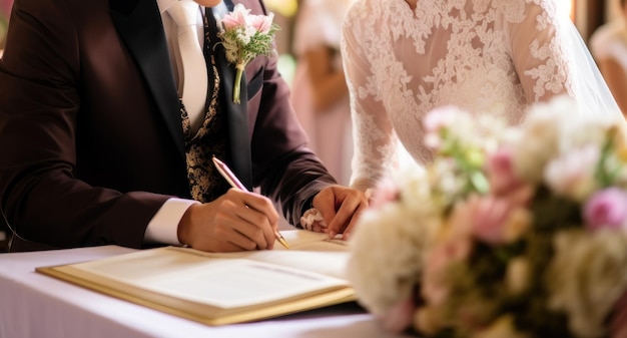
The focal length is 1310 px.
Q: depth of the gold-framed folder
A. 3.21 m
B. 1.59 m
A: B. 1.59 m
